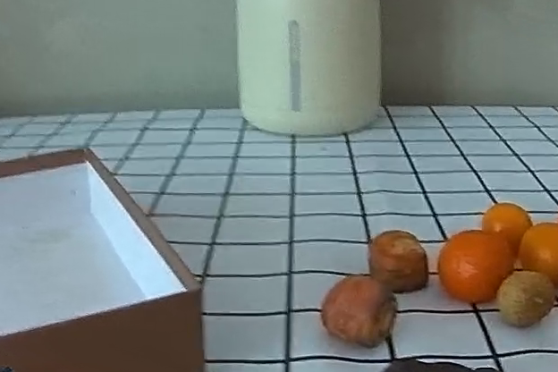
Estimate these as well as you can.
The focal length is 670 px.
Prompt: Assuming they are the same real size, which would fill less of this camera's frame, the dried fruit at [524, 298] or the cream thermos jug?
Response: the cream thermos jug

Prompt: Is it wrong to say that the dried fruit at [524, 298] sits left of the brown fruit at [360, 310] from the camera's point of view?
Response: yes

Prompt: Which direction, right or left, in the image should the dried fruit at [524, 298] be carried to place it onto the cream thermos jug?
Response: left

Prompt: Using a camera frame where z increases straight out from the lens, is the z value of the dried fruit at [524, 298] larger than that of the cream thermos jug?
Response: no

